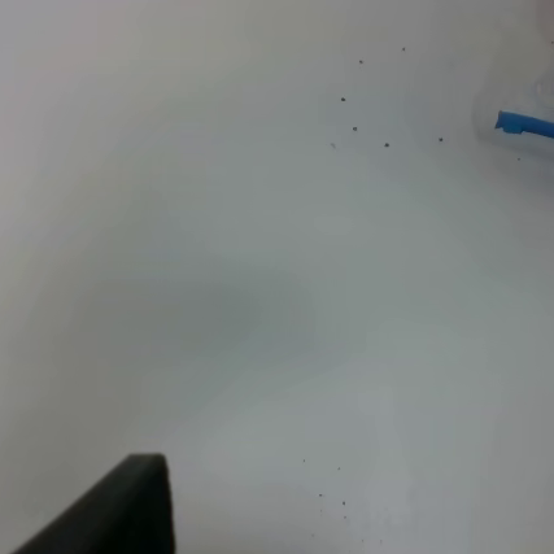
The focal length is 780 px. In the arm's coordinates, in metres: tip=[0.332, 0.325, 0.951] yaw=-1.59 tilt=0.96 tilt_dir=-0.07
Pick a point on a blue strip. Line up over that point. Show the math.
Blue strip: at (515, 123)
Spot straight below the gripper: below the image
Gap right in the image ~ 0.112 m
Gap up in the image ~ 0.306 m
Image right, in the arm's axes = (cos(yaw), sin(yaw)) = (cos(-1.59), sin(-1.59)) = (-0.019, -1.000)
Image up, in the arm's axes = (-sin(yaw), cos(yaw)) = (1.000, -0.019)
Move = gap right * image right + gap up * image up = 0.112 * (-0.019, -1.000) + 0.306 * (1.000, -0.019) = (0.304, -0.118) m
New position = tip + move = (0.332, 0.325) + (0.304, -0.118) = (0.636, 0.207) m
Length of the move = sqrt(0.304**2 + (-0.118)**2) = 0.326 m
Lined up before moving (within 0.02 m)? 0.326 >= 0.02, so no
